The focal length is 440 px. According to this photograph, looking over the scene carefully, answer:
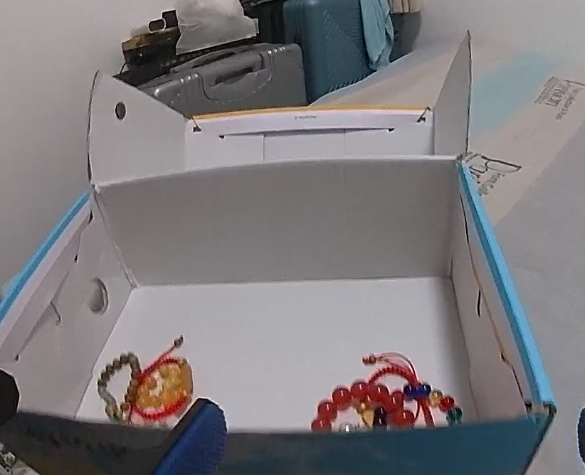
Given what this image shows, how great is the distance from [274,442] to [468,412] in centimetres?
16.6

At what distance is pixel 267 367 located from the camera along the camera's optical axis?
1.097 ft

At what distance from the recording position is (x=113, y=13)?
0.896m

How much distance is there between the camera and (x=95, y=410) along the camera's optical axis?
0.325 metres

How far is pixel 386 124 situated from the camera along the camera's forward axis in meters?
0.564

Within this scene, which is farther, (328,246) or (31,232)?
(31,232)

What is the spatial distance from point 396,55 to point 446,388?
1.336m

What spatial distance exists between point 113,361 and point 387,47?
119.6 centimetres

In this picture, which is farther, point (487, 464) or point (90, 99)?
point (90, 99)

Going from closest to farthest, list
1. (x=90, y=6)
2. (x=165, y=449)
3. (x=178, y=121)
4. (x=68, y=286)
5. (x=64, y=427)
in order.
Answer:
(x=165, y=449)
(x=64, y=427)
(x=68, y=286)
(x=178, y=121)
(x=90, y=6)

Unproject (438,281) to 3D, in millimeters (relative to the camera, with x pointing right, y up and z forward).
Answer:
(133, -39, 382)

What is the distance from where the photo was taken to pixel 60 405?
0.311 meters

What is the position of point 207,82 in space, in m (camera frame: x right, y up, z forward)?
(-0.189, 0.319, 0.866)

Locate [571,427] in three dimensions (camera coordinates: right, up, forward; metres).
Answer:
(0.186, -0.130, 0.233)

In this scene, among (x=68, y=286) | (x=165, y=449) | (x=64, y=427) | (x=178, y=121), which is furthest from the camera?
(x=178, y=121)

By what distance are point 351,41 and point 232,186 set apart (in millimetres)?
932

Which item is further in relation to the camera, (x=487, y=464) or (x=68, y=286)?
(x=68, y=286)

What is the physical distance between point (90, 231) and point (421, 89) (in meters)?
0.824

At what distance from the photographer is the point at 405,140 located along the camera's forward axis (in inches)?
22.00

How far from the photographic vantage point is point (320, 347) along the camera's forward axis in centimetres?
34.2

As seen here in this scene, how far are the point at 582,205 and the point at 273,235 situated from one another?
1.323 feet

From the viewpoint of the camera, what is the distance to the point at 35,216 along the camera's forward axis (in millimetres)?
897

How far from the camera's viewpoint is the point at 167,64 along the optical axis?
0.896 m
